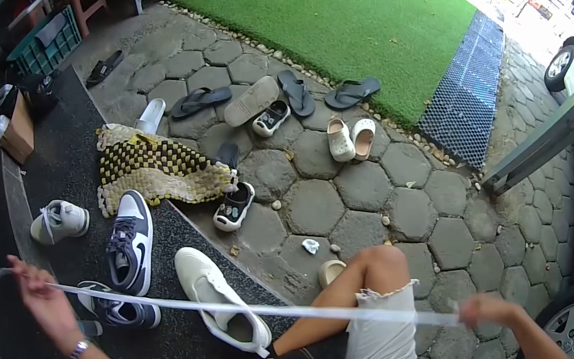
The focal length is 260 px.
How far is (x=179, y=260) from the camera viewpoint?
1.820 ft

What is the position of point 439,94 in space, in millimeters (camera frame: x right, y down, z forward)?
(736, -421, 1072)

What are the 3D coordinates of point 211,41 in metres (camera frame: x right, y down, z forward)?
(-0.427, -0.709, 1.200)

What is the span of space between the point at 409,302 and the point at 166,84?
4.061ft

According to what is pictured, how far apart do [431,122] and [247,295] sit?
98.8 centimetres

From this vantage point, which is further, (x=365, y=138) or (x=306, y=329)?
(x=365, y=138)

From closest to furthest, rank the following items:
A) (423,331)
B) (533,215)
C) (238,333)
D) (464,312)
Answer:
(464,312) → (238,333) → (423,331) → (533,215)

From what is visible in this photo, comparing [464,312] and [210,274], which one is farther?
[210,274]

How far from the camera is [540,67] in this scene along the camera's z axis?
1.555 metres

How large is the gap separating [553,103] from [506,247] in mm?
1744

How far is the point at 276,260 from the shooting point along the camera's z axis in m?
0.763

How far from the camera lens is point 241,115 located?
0.933 metres

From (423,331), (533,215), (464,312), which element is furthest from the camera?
(533,215)

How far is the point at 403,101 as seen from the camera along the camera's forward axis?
102.7 cm

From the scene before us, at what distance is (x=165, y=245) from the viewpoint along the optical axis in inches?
24.71

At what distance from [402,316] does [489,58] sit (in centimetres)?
198.0

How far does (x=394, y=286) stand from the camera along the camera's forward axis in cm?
47.7

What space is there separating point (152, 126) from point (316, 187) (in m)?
0.686

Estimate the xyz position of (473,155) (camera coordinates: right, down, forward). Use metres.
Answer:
(0.816, -0.104, 0.937)

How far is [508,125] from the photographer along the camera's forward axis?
1.077m

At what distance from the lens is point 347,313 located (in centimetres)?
41.0

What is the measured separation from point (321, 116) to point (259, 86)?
0.274 metres

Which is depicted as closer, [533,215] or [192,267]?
[192,267]
